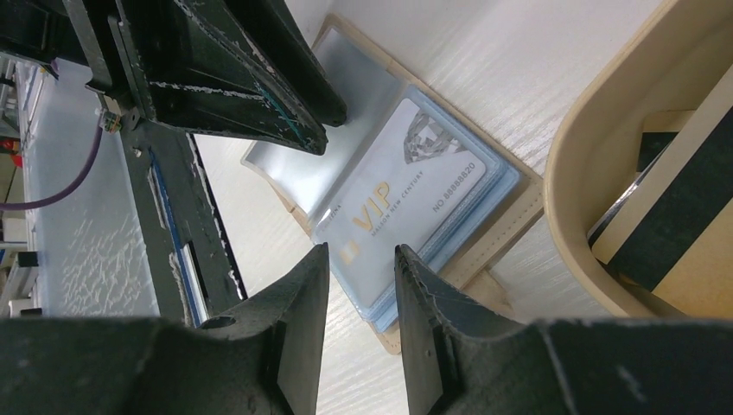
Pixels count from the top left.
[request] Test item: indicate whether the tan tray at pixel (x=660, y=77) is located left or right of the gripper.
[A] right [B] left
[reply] [A] right
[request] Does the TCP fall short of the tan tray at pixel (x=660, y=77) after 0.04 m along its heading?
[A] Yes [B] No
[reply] [B] No
